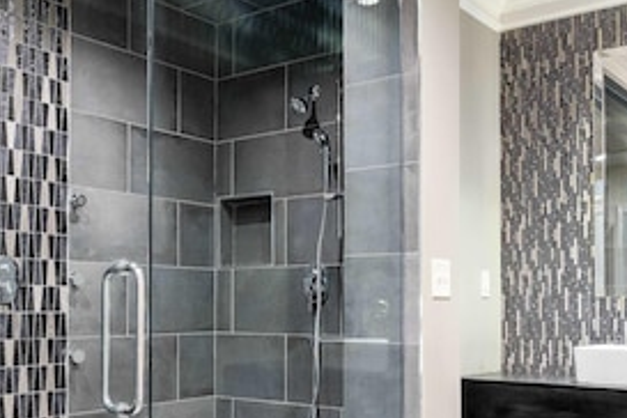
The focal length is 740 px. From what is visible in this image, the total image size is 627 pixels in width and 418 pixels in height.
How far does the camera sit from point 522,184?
12.0ft

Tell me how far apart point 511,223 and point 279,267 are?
3.79ft

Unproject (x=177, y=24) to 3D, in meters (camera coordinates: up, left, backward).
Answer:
(0.83, 0.62, -3.45)

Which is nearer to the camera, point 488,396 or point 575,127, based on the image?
point 488,396

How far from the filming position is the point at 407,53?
284 centimetres

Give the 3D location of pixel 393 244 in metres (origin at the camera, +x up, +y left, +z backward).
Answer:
(-0.14, -0.30, -2.77)

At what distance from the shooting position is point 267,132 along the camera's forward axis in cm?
384

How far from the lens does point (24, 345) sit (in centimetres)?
278

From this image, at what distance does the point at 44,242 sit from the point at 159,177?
2.39 feet

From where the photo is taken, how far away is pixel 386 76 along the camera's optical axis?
287 centimetres

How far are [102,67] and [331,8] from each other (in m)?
1.01

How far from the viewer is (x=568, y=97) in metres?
3.61

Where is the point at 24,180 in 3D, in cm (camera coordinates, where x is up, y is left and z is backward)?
(11, 116, -291)

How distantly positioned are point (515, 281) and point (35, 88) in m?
2.35

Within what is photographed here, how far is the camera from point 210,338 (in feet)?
11.8

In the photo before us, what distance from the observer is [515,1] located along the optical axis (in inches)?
148

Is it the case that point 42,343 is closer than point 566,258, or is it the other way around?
point 42,343

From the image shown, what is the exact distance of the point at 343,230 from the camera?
3149 mm

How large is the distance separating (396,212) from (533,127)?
122cm

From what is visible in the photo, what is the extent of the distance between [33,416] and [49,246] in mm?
687
